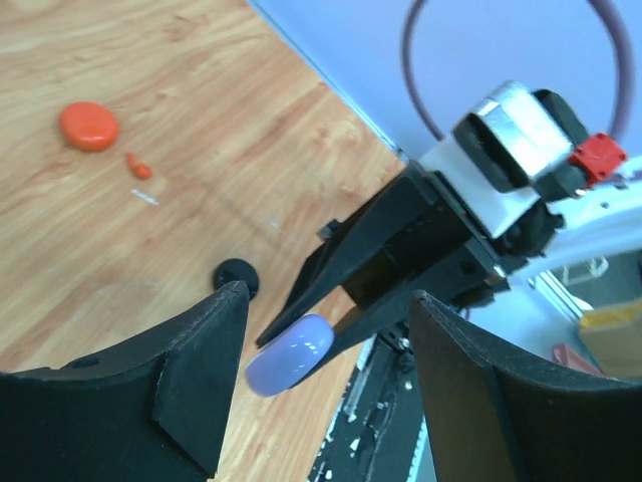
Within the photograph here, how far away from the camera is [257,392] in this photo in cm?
18.4

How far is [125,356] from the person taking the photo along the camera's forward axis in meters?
0.078

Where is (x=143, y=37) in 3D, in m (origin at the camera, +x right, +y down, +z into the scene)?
(-0.219, -0.247, 0.464)

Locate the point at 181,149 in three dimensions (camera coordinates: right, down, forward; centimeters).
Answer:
(-16.3, -10.6, 43.4)

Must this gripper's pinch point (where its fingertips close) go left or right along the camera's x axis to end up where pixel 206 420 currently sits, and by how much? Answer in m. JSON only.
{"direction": "left", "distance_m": 0.031}

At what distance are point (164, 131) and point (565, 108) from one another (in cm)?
39.4

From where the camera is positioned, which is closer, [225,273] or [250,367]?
[250,367]

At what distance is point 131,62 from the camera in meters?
0.440

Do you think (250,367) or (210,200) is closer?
(250,367)

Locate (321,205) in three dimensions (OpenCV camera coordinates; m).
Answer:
(-0.008, -0.053, 0.529)

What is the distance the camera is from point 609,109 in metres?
0.582

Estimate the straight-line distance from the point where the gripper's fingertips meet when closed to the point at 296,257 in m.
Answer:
0.324

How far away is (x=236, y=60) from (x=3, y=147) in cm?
30.9

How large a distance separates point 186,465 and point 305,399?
1.098ft

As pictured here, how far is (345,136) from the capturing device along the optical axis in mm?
618

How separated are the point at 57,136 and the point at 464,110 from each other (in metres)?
0.597

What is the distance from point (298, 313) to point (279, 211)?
0.288m

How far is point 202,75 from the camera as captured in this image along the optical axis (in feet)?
1.620

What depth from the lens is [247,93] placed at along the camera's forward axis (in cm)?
52.8

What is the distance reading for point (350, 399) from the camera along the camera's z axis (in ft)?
1.436

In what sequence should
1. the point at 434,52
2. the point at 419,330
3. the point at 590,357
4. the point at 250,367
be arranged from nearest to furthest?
the point at 419,330 → the point at 250,367 → the point at 434,52 → the point at 590,357

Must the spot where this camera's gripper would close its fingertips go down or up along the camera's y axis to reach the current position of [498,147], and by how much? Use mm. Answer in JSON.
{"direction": "up", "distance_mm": 61}

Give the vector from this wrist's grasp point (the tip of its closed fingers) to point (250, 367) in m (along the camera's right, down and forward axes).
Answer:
(-0.035, 0.038, 0.033)

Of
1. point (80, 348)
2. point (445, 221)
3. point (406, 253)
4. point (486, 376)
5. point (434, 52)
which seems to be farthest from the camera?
point (434, 52)

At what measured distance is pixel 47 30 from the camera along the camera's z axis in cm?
39.6

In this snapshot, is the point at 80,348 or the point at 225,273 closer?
the point at 80,348

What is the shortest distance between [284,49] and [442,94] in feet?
0.912
